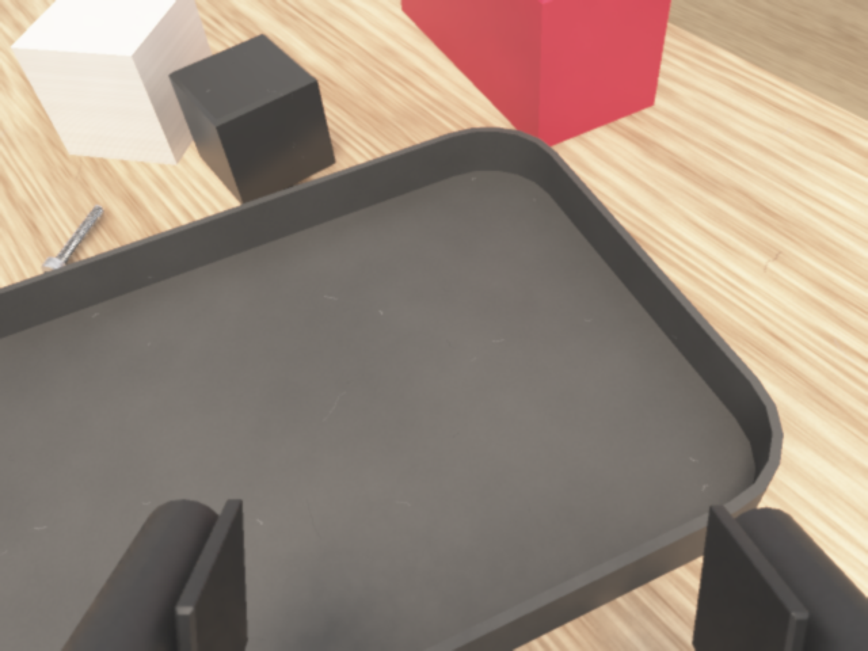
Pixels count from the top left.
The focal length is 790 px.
The side-to-side move that centers the gripper on the bolt at (73, 240) is 125 mm to the left.
In the wrist camera image, the vertical offset of the bolt at (73, 240) from the gripper's pointing line is 20 mm up.
Aligning the fingers with the cube at (114, 75), as seen in the wrist camera, takes a vertical move of 75 mm up.
The move that takes the tool tip to the cube at (255, 118), in its own frame, is 60 mm to the left, 60 mm up and 172 mm forward.
The approach-axis offset between the TCP and the cube at (114, 75) is 192 mm.
The Euclidean distance from the gripper fingertips to the surface at (92, 136) is 256 mm.
The gap from the gripper tips to the tray at (377, 407) is around 113 mm.
